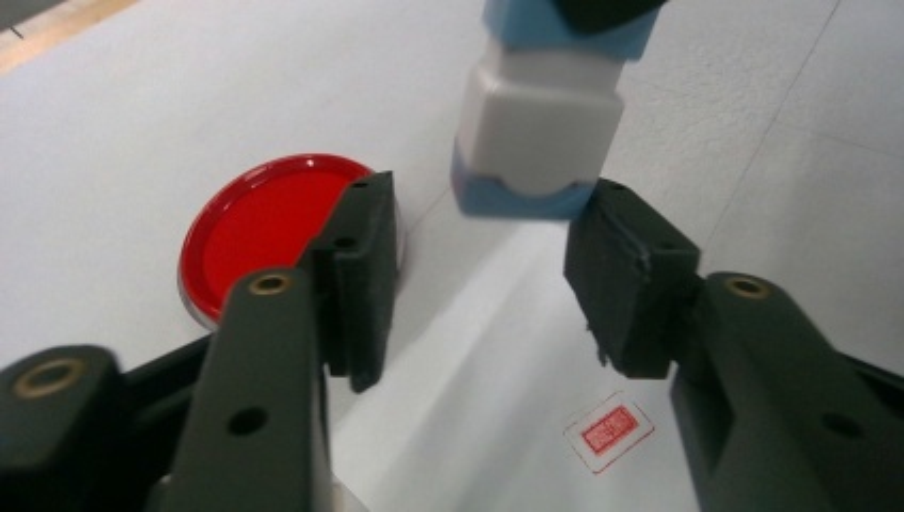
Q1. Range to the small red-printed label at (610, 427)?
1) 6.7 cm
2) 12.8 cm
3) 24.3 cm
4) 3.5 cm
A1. 2)

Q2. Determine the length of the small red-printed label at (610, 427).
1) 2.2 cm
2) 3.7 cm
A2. 1)

